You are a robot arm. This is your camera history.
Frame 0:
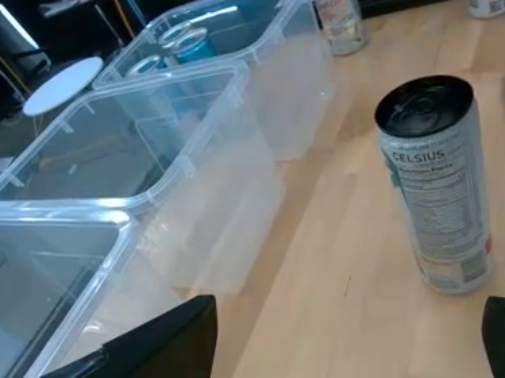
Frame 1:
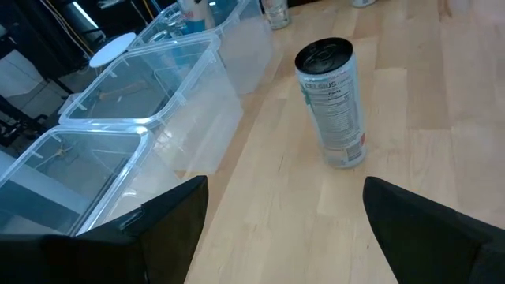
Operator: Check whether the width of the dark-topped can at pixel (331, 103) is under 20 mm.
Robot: No.
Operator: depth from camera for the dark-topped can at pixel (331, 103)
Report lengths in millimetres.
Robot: 250 mm.
